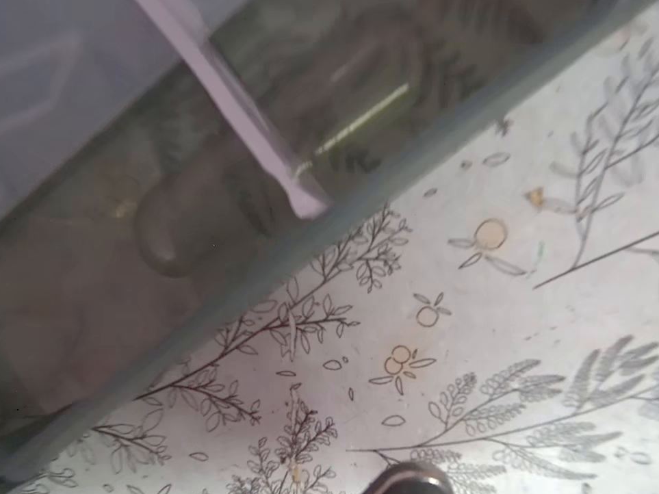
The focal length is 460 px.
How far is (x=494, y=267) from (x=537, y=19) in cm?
6.1

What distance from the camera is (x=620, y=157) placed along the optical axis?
4.60 inches

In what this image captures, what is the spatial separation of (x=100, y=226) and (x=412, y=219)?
8.9 cm

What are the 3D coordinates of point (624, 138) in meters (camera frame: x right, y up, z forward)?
(0.077, 0.026, 0.117)

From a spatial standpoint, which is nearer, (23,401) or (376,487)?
(376,487)

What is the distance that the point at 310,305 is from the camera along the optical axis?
13.2cm

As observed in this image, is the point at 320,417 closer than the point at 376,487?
No

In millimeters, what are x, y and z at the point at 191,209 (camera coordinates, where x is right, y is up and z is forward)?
(-38, 9, 135)

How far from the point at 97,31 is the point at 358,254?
0.300ft

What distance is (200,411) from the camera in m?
0.138

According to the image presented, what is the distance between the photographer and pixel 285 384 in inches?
5.26

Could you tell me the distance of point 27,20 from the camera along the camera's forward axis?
0.460 ft

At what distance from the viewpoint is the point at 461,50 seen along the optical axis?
0.123 m

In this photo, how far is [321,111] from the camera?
12.9 cm

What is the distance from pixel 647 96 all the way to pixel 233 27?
0.359 ft

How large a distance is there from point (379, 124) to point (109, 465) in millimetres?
126

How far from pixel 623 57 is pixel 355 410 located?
113mm

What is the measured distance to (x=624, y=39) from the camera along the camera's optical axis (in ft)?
0.381

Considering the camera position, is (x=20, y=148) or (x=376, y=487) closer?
(x=376, y=487)

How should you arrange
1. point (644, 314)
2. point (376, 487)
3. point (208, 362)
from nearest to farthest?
point (376, 487) < point (644, 314) < point (208, 362)

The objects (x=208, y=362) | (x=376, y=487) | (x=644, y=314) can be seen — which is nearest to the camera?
(x=376, y=487)

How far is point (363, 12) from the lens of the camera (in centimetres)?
12.6

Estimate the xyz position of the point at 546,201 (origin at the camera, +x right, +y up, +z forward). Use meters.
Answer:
(0.058, 0.011, 0.120)
